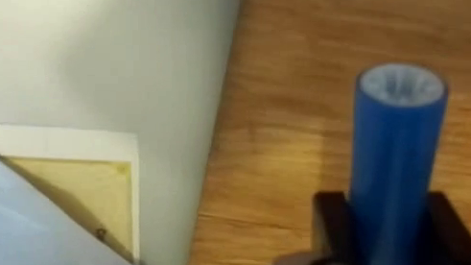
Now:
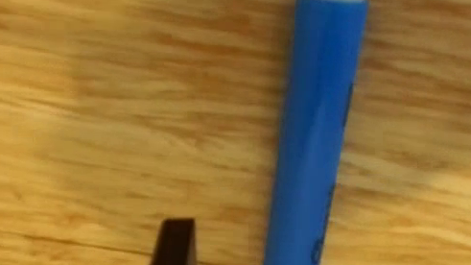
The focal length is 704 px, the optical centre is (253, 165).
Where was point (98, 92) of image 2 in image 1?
out of view
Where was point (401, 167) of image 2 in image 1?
out of view
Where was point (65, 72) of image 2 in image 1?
out of view
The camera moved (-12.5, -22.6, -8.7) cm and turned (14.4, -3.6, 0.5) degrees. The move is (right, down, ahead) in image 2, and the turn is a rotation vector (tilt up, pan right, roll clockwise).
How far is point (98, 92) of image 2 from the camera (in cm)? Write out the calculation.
Same point in image 1: out of view, so can't triangulate
Depth ≈ 19.5 cm
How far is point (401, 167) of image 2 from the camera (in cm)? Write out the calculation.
Same point in image 1: out of view, so can't triangulate
Depth ≈ 20.3 cm
